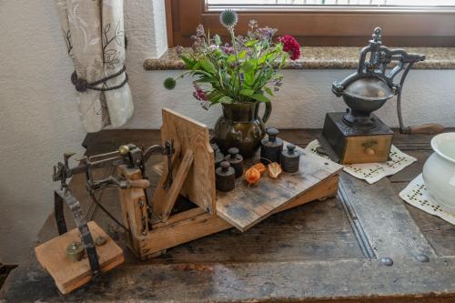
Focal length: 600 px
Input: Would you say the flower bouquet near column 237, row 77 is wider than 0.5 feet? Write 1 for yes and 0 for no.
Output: 1
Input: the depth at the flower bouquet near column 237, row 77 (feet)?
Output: 4.2
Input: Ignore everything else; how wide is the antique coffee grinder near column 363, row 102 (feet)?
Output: 0.7
